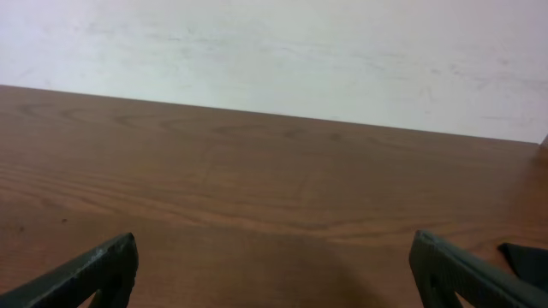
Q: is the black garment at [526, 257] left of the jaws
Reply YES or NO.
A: NO
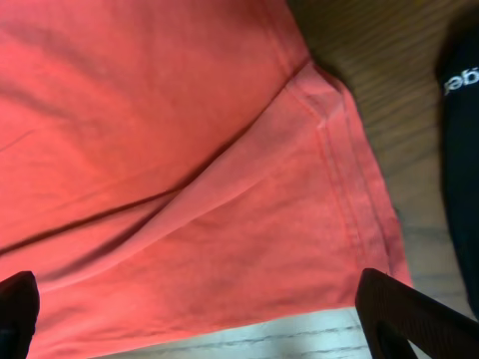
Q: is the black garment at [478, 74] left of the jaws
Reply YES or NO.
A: NO
